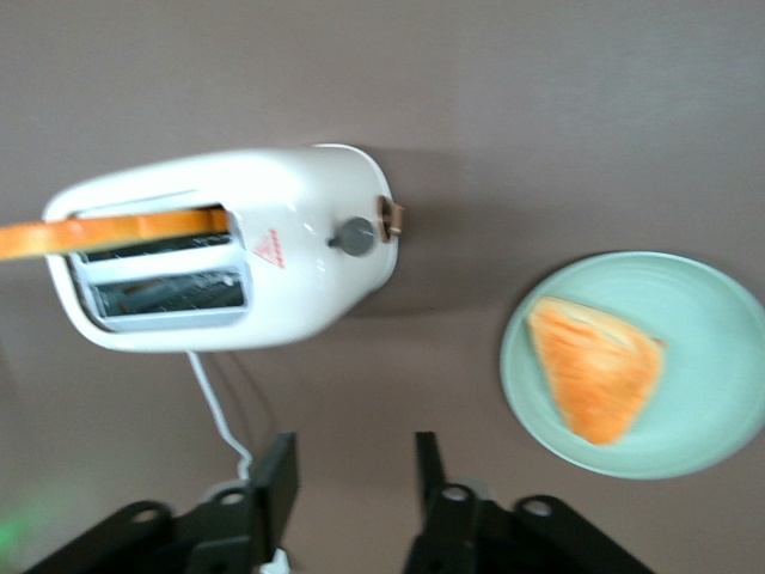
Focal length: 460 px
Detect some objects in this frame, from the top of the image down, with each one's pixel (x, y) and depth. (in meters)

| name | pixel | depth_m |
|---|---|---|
| white toaster | [312, 232] | 0.276 |
| toasted bread slice | [36, 238] | 0.245 |
| toasted bread slice | [603, 371] | 0.358 |
| light green plate | [709, 401] | 0.379 |

